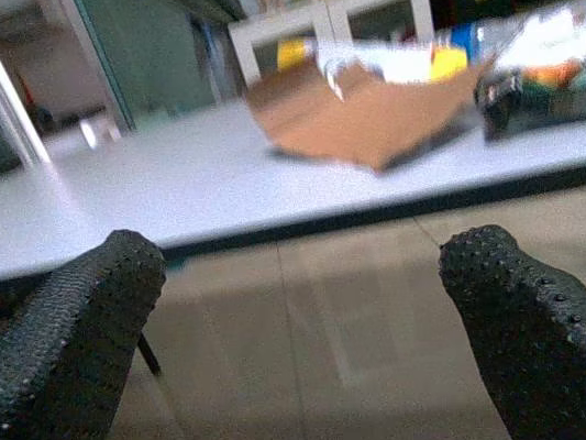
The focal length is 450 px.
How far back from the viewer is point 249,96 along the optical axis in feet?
1.394

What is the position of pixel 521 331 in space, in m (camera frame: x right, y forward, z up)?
(0.038, 0.076, -0.019)

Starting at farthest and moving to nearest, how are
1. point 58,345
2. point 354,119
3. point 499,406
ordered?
1. point 354,119
2. point 499,406
3. point 58,345

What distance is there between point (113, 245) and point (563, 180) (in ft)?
0.851

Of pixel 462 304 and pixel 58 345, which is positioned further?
pixel 462 304

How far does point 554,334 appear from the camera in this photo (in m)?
0.068

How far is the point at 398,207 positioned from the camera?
27.9cm

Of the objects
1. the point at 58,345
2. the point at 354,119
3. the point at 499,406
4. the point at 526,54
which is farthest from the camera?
the point at 354,119

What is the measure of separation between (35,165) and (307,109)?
2.492ft

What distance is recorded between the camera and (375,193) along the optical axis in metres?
0.287

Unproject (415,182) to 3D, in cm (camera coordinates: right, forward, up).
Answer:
(7.6, 28.2, 2.4)

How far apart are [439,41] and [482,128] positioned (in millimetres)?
255

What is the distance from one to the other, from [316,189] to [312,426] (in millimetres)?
772

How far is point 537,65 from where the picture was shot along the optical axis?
303 millimetres

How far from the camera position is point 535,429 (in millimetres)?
74

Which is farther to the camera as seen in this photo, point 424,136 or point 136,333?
point 424,136

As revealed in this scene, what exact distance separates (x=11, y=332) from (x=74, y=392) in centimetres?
1.2

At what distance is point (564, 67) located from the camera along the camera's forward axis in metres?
0.294

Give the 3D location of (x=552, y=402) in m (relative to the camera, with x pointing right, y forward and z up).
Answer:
(0.039, 0.070, -0.027)

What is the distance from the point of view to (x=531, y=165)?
0.260m

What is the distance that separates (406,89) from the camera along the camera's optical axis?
1.361ft

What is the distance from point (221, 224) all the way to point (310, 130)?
15.1 centimetres

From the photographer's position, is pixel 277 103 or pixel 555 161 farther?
pixel 277 103
